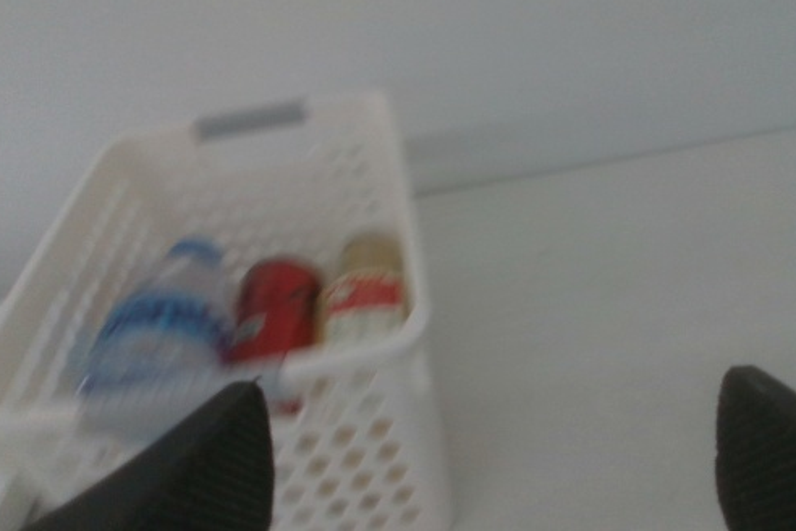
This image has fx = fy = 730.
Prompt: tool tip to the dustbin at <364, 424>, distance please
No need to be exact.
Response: about 18 centimeters

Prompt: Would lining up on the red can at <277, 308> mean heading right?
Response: no

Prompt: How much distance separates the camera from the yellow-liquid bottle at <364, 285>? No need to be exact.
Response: about 41 centimeters

